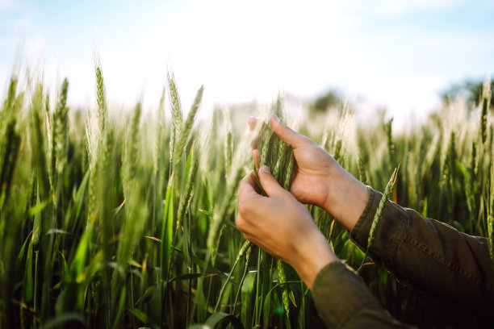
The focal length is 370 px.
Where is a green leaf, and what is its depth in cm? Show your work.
Position in the image: (167, 226)
Edges: (164, 277), (172, 172)
Size in pixels = √((172 − 164)² + (277 − 172)²) = 105 px
Actual size ≈ 14.7 cm
Depth = focal length × actual size ÷ size in pixels = 370 × 14.7 ÷ 105 = 51.8 cm
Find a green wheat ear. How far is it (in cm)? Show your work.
Position in the image: (380, 213)
Edges: (357, 272), (398, 165)
Size in pixels = √((398 − 357)² + (272 − 165)²) = 115 px
Actual size ≈ 15.7 cm
Depth = focal length × actual size ÷ size in pixels = 370 × 15.7 ÷ 115 = 50.5 cm
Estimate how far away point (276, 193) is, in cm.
52.2
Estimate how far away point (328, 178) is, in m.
0.668
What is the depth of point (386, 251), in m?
0.630
